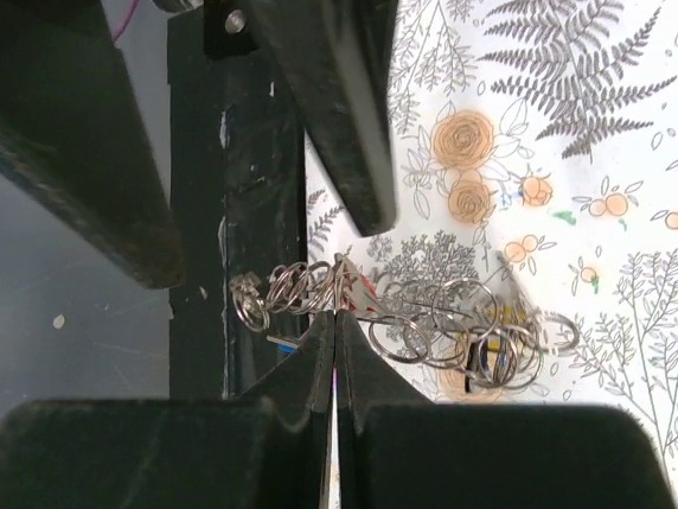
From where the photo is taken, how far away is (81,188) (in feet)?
0.310

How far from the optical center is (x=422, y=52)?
320 millimetres

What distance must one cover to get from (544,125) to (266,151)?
0.649ft

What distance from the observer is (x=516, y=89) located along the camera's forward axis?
0.962 feet

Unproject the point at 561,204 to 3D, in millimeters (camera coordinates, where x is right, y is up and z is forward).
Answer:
(132, 29, 274)

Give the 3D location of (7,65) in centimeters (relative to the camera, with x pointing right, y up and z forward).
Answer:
(-6.2, 3.5, 8.7)

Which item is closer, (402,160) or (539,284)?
(539,284)

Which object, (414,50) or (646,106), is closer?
(646,106)

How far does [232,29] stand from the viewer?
38.4cm

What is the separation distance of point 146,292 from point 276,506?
37.9 cm

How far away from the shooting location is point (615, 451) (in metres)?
0.031

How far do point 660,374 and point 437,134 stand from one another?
0.622 ft

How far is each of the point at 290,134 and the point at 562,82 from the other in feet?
0.616

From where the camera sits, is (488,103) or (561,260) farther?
(488,103)

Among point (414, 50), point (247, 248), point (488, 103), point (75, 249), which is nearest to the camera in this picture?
point (488, 103)

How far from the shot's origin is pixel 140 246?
0.105 metres

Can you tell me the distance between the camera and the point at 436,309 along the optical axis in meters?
0.294

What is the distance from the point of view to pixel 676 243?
0.249 meters

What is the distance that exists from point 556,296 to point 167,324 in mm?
288

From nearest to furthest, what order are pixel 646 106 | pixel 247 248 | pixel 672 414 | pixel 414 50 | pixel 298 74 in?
pixel 298 74, pixel 672 414, pixel 646 106, pixel 414 50, pixel 247 248

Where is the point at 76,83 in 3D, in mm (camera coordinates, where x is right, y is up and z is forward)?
(-57, 37, 101)

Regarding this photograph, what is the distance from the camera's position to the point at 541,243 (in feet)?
0.905

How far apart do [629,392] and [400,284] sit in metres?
0.142
